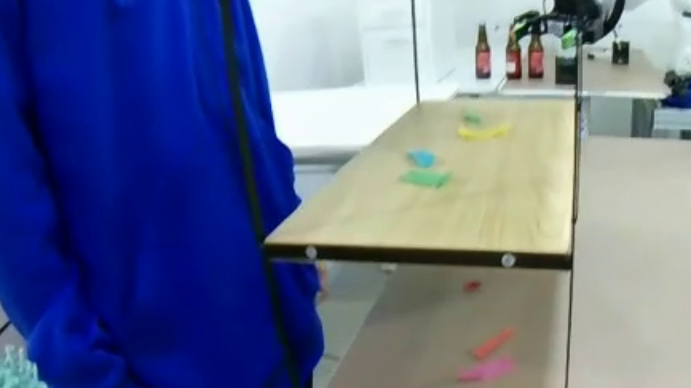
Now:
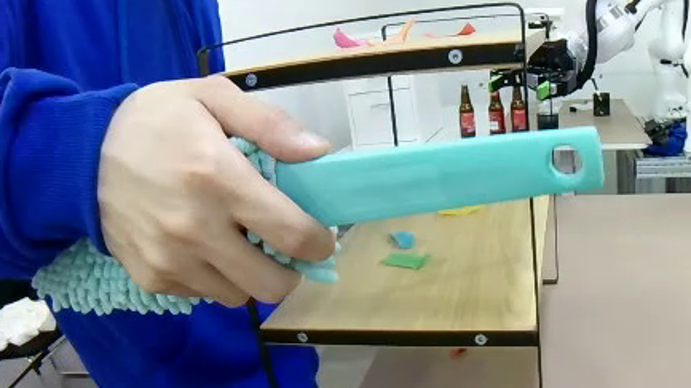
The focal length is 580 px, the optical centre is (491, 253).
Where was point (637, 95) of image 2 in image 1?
[657, 46]
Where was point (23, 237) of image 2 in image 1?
moved
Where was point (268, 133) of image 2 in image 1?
moved
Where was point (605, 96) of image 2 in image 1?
[625, 45]
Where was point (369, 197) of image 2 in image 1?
moved
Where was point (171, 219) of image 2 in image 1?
moved
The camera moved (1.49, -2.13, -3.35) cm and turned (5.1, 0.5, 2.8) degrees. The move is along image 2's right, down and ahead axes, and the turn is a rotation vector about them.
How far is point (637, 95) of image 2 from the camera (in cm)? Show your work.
In image 1: (657, 46)
Lens distortion: too large to triangulate
Depth ≈ 311.7 cm
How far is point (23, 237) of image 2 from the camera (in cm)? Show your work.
In image 1: it moved, so can't triangulate
Depth ≈ 21.6 cm
